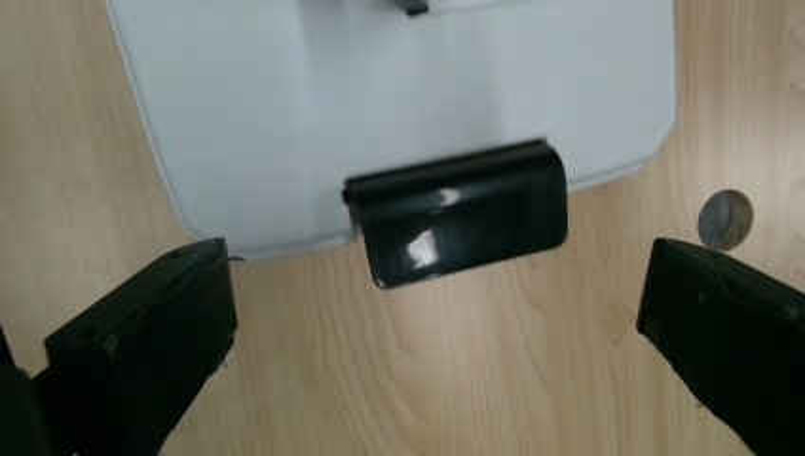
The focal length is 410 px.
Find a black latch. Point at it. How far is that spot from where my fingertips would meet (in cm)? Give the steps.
Where the fingertips would meet: pixel (434, 251), depth ≈ 11.2 cm
Black latch: pixel (456, 215), depth ≈ 12.7 cm
Forward = object depth − fingertip depth = 12.7 − 11.2 = 1.5 cm
Right of the fingertips ≈ 0.8 cm
Down from the fingertips ≈ -1.0 cm
Total distance = √(forward² + right² + down²) = √(1.5² + 0.8² + (-1.0)²) = 2.0 cm
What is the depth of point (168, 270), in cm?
7.3
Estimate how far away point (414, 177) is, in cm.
12.8
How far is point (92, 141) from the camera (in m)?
0.246
